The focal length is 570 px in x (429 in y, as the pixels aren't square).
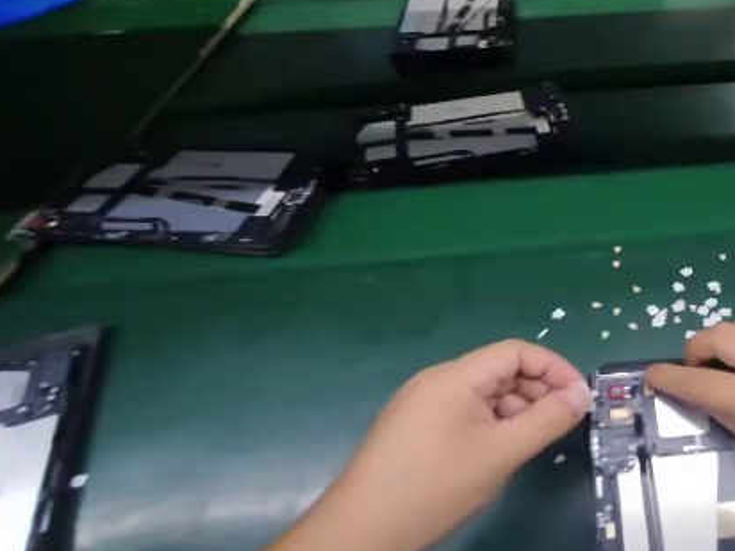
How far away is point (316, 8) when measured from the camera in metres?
0.894

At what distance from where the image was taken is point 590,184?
1.794 ft

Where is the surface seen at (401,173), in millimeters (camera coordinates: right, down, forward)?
(26, -137, 639)

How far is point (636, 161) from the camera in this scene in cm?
54.5

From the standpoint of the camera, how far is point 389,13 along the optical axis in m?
0.828

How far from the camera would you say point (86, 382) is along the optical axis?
24.48 inches

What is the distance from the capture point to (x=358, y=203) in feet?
2.071

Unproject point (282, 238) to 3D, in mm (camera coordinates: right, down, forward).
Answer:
(-72, -48, 631)

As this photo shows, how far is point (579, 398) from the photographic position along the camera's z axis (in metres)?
0.300

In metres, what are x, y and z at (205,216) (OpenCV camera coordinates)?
(-0.143, -0.081, 0.680)

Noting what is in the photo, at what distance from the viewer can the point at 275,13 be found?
923mm

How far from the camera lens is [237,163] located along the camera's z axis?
28.18 inches
